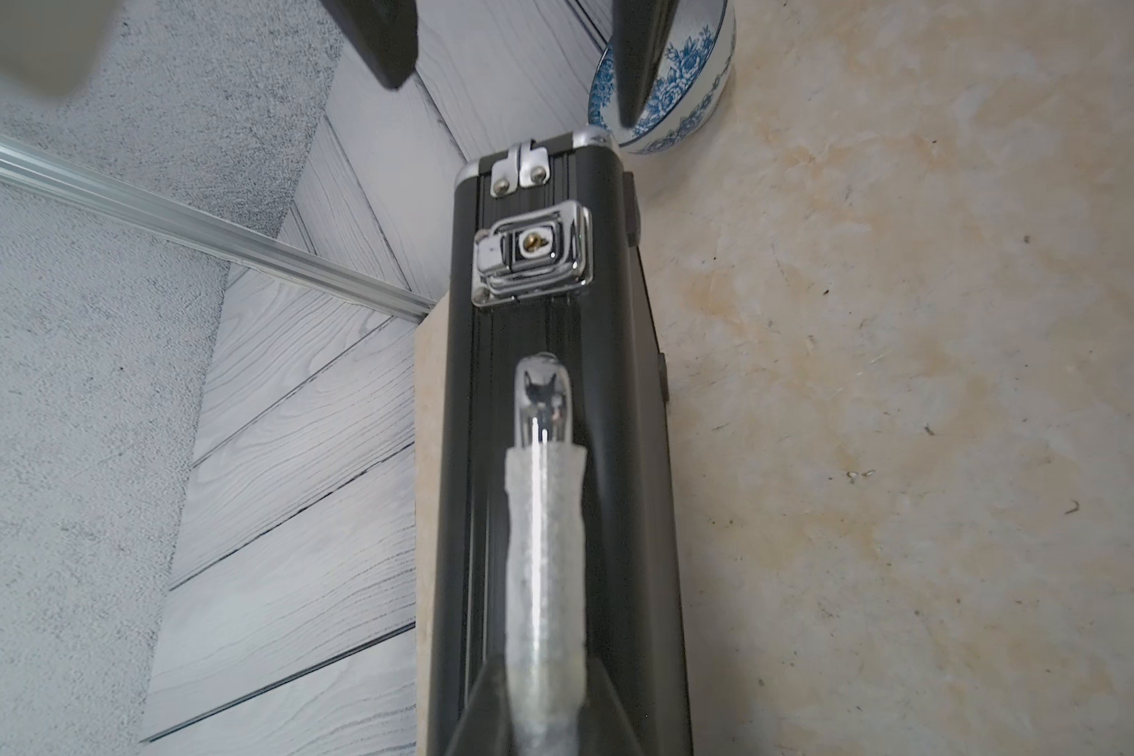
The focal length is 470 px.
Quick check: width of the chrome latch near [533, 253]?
4 centimetres.
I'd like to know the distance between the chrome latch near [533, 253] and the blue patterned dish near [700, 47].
25 centimetres.
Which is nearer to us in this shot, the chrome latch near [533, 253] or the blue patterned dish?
The chrome latch.
